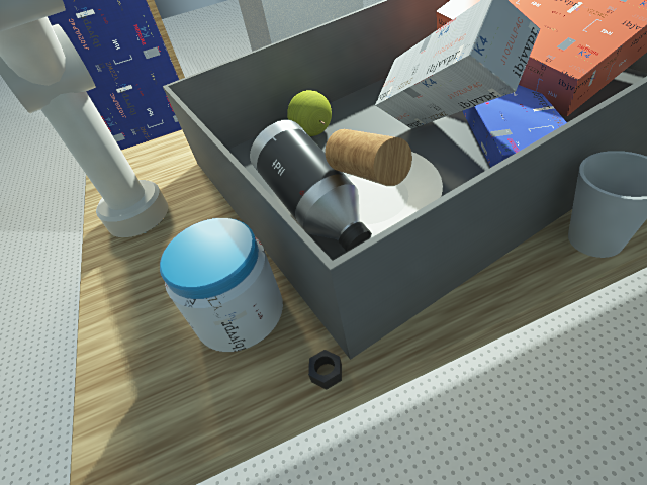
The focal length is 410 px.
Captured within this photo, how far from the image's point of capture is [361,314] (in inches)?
12.60

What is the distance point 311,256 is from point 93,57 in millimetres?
1372

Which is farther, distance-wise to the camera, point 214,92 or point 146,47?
point 146,47

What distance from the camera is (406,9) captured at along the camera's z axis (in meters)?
0.652

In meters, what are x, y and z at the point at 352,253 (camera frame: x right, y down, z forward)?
(0.019, 0.007, 0.274)

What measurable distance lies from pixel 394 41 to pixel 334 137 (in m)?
0.390

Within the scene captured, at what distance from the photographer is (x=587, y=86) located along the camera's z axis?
492 millimetres

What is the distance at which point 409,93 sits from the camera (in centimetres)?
49.2

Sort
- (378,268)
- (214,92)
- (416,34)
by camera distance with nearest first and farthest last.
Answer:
(378,268) < (214,92) < (416,34)

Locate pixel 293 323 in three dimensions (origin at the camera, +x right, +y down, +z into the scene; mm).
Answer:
(-28, 77, 386)

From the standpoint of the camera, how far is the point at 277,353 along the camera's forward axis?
0.367 meters

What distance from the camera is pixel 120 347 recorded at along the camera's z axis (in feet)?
1.310

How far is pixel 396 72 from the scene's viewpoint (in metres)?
0.537

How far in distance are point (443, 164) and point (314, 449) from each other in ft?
2.798

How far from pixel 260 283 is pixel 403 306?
0.405 ft

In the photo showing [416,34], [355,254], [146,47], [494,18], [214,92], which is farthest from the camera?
[146,47]

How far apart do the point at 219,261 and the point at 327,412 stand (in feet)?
0.493

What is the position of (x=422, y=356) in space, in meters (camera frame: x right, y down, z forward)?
(0.083, 0.095, 0.344)

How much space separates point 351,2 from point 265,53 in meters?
1.448

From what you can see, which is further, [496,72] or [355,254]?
[496,72]

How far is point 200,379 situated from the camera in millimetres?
361

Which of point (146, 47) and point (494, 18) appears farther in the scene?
point (146, 47)

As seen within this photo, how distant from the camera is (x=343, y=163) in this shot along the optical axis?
0.366 metres
